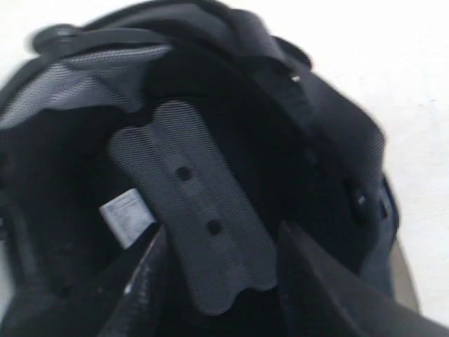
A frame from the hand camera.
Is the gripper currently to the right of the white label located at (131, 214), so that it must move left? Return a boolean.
true
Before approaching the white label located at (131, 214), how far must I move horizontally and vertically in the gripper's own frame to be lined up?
0.071 m left, 0.069 m down
